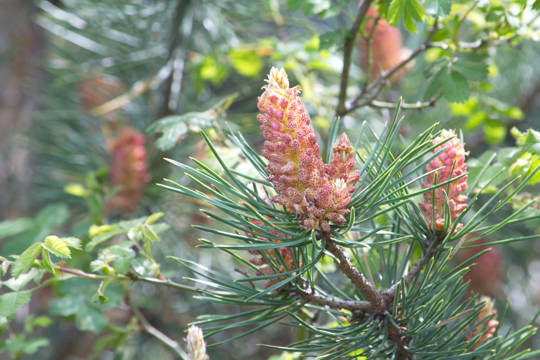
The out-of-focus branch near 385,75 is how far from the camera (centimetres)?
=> around 26.8cm
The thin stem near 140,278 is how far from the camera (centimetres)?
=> around 22.4cm
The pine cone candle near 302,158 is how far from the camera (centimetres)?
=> around 18.9cm
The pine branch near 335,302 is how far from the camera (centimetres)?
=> around 20.5cm
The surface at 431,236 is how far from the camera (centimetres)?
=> around 21.0cm
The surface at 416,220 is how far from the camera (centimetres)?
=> around 21.6cm
